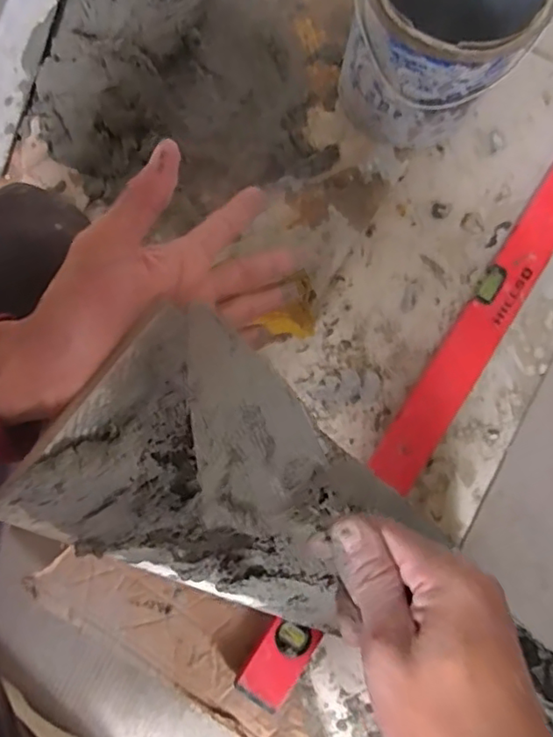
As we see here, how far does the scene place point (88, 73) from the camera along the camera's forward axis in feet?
2.093

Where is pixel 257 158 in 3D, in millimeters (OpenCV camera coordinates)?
(-23, -246, 667)

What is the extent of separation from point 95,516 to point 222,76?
1.900ft

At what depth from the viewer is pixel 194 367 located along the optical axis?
0.985 ft

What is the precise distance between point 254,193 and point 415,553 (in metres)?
0.211

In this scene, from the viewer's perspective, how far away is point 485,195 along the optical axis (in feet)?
2.294

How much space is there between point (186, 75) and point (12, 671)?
0.696m

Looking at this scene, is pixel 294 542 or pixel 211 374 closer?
pixel 211 374

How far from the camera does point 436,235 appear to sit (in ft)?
2.268

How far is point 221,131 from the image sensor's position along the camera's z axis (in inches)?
26.51

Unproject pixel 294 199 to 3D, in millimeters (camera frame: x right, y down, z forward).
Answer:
(19, -199, 676)

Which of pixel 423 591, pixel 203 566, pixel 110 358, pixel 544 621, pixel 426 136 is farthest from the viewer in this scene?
pixel 426 136

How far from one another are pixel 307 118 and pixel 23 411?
20.89 inches

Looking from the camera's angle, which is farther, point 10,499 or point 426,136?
point 426,136

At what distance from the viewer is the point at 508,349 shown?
0.679 metres

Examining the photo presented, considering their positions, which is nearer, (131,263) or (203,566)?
(131,263)

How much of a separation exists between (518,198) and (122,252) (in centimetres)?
57.8

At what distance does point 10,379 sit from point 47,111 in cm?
49.8

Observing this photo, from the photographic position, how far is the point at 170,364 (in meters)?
0.295

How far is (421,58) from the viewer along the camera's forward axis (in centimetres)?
52.8

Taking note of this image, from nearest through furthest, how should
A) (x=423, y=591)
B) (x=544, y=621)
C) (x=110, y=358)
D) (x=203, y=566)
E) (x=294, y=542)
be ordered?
(x=423, y=591) → (x=110, y=358) → (x=203, y=566) → (x=294, y=542) → (x=544, y=621)

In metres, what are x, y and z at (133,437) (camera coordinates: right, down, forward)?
(-0.072, 0.034, 0.291)

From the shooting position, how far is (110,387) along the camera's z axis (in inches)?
11.29
